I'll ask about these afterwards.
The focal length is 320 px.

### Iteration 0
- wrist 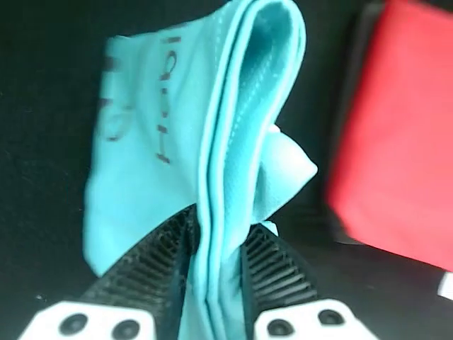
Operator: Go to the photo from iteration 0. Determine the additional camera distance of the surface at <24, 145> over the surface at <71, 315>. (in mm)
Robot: 153 mm

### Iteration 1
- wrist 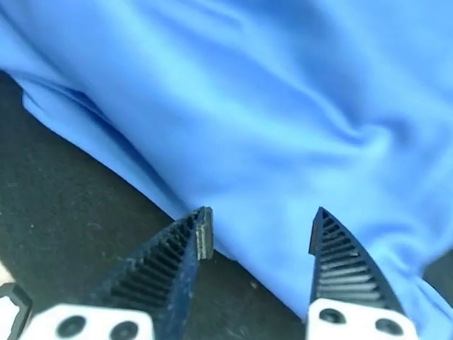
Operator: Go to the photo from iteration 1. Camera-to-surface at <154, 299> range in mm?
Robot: 87 mm

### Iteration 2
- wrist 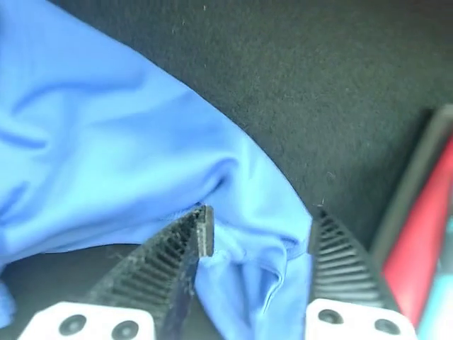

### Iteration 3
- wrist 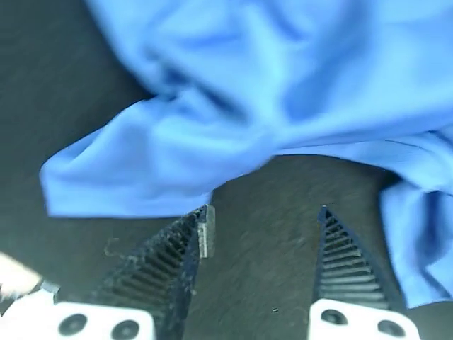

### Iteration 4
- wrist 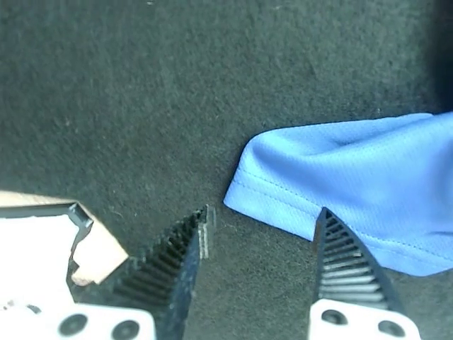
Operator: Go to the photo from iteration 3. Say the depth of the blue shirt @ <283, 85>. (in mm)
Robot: 185 mm
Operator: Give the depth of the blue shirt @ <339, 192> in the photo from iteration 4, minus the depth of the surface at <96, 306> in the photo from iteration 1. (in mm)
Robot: 68 mm
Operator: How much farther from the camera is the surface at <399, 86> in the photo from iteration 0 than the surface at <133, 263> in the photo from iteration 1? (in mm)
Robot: 70 mm
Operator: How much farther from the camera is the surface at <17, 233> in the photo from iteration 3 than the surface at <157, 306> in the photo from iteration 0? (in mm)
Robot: 144 mm
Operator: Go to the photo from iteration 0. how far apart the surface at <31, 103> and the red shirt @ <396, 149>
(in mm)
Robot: 235 mm
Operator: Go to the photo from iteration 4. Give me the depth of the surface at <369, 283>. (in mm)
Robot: 89 mm
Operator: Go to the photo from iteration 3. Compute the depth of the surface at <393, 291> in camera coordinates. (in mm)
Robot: 86 mm
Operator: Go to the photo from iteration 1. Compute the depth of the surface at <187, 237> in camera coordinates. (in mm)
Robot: 118 mm
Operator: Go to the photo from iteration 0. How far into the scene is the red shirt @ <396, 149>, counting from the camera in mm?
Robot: 166 mm
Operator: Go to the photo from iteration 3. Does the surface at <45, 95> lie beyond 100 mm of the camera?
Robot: yes
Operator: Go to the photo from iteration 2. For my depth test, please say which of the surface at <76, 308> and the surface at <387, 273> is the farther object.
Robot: the surface at <387, 273>
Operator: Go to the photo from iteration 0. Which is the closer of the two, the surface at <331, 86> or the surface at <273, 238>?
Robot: the surface at <273, 238>
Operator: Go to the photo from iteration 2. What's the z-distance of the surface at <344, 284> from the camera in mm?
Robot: 89 mm
